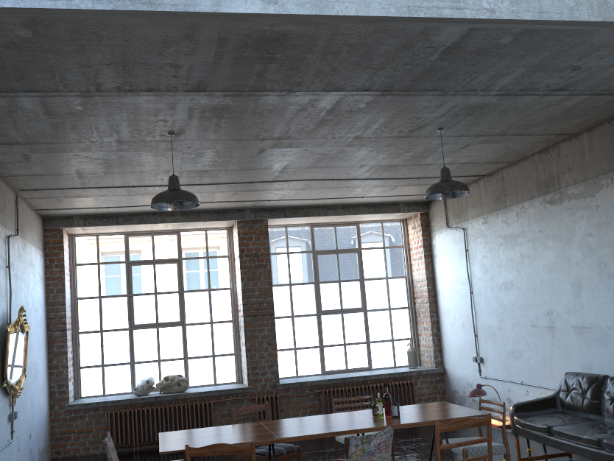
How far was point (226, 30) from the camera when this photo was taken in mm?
3332

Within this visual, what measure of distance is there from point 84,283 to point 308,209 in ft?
13.8

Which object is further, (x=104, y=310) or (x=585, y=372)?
(x=104, y=310)

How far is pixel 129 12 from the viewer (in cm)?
306

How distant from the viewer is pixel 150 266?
11786 millimetres

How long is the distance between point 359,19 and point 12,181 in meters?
6.19

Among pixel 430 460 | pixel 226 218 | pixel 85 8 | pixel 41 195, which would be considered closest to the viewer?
pixel 85 8

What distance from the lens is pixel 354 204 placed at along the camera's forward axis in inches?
469

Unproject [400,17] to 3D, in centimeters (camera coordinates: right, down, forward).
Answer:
(48, -109, 335)

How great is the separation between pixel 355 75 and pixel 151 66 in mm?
1257

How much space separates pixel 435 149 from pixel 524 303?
2.69 m

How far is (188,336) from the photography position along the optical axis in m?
11.8

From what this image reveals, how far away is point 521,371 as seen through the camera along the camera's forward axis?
9407 mm

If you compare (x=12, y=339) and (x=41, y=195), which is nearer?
(x=12, y=339)

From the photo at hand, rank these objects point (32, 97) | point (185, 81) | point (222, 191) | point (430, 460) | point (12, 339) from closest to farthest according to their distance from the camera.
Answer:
point (185, 81), point (32, 97), point (430, 460), point (12, 339), point (222, 191)

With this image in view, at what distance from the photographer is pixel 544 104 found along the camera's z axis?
6.70m

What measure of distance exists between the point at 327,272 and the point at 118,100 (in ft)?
24.6

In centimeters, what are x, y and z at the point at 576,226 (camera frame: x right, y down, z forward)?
(330, -5, 808)

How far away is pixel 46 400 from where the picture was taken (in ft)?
33.2

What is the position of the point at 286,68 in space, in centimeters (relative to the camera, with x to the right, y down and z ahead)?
(-13, -97, 390)

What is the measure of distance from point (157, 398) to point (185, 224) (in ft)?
9.82

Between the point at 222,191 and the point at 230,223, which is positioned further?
the point at 230,223

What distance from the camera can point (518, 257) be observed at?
936 cm
